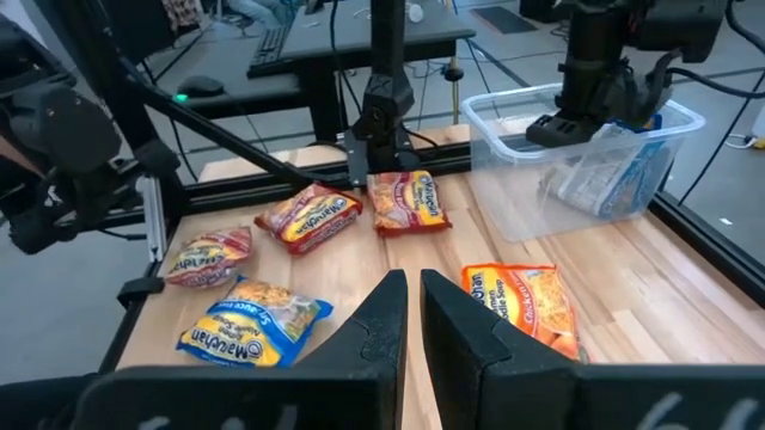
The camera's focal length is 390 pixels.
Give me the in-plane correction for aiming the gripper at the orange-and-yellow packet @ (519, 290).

right by 0.145 m / down by 0.172 m

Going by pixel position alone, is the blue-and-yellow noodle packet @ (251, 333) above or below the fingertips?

below

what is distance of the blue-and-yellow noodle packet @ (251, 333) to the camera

~0.412 m

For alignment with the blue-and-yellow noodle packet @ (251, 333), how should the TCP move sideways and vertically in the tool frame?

left by 0.147 m / down by 0.206 m

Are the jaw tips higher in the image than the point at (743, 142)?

no

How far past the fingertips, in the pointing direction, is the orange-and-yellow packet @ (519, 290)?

~0.278 m

